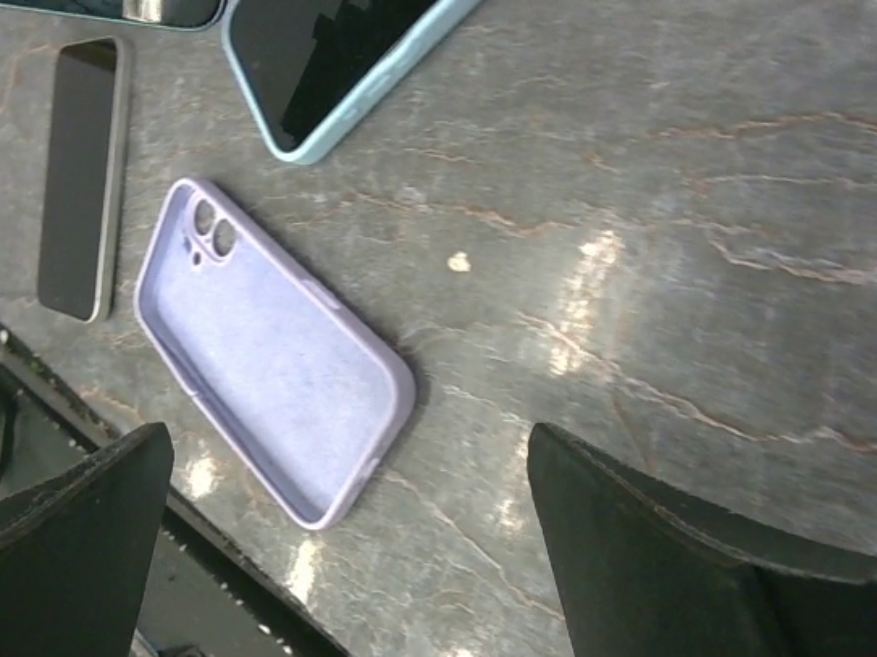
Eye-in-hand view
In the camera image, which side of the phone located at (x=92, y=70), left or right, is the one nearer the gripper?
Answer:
right
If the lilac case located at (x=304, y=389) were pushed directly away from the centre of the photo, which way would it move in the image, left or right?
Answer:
left
